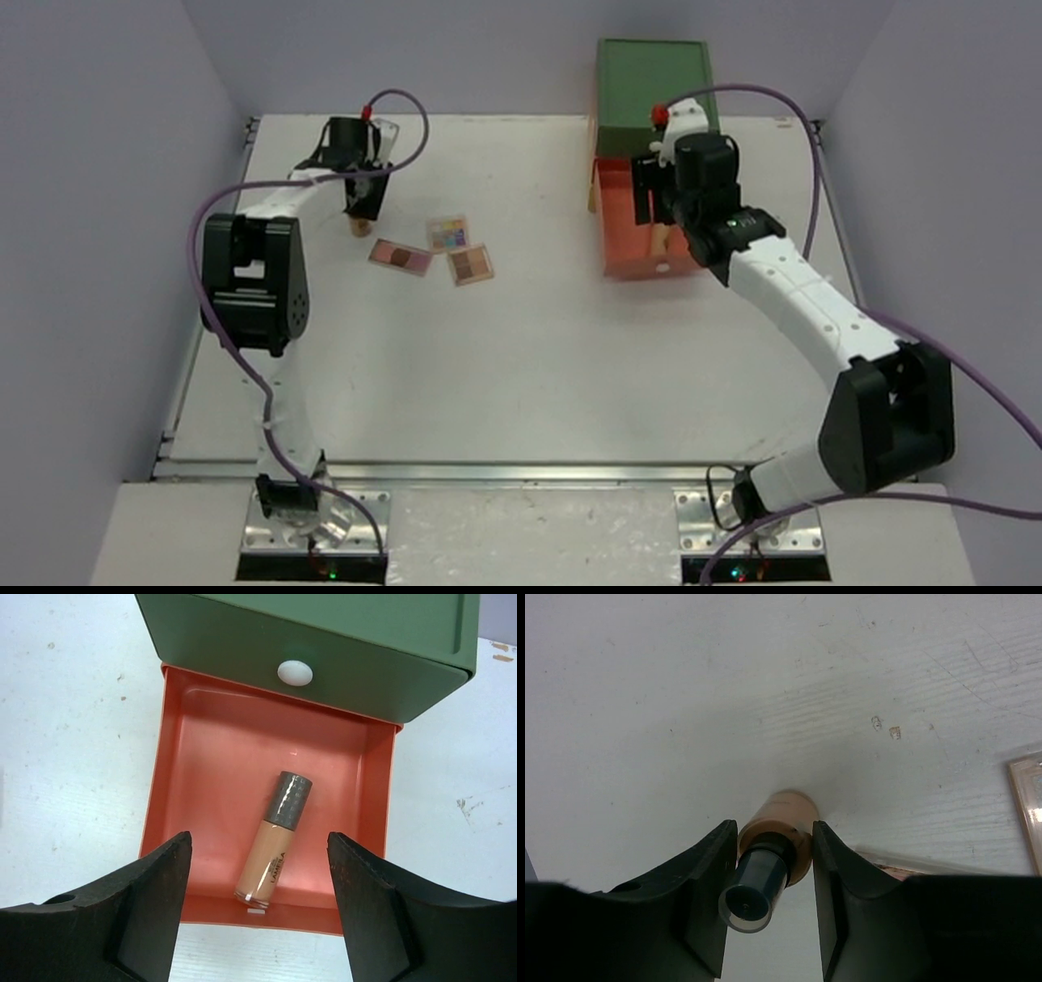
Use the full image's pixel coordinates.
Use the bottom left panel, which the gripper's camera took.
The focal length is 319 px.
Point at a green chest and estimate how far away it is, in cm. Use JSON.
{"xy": [322, 635], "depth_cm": 16.6}
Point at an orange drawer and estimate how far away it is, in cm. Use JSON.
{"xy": [203, 755], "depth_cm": 29.2}
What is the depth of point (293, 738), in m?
0.303
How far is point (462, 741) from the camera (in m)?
0.414
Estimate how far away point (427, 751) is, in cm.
40.4
